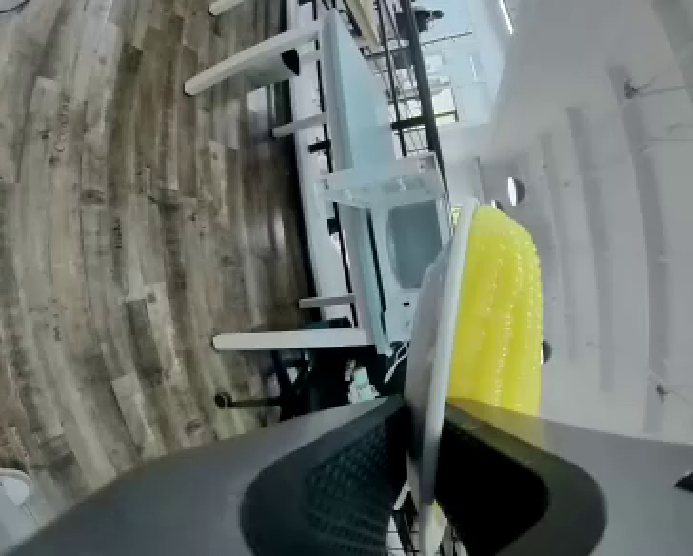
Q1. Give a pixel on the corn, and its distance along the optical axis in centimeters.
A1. (497, 309), 10.2 cm

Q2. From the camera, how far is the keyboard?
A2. I can't spot any keyboard.

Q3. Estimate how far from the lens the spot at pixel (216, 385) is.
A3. Approximately 116.8 cm.

